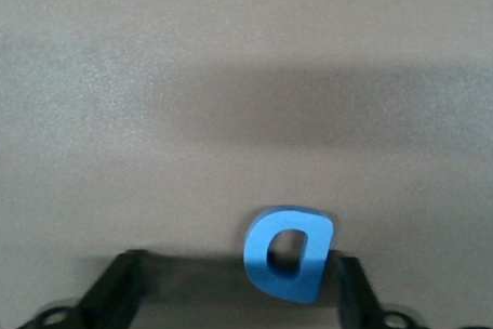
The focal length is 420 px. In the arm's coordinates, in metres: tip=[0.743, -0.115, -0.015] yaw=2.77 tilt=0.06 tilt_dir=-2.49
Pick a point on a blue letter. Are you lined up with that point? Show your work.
Blue letter: at (300, 286)
Where the gripper would land: (237, 282)
Offset right in the picture ≈ 0.023 m
Offset up in the picture ≈ 0.005 m
Picture right, in the arm's axes = (cos(yaw), sin(yaw)) = (cos(2.77), sin(2.77)) = (-0.932, 0.363)
Picture up, in the arm's axes = (-sin(yaw), cos(yaw)) = (-0.363, -0.932)
Move = offset right · picture right + offset up · picture up = 0.023 · (-0.932, 0.363) + 0.005 · (-0.363, -0.932) = (-0.023, 0.004) m
New position = tip + move = (0.743, -0.115) + (-0.023, 0.004) = (0.720, -0.111) m
Length of the move = √((-0.023)² + 0.004²) = 0.023 m
Lined up (within 0.02 m)? 0.023 ≥ 0.02, so no
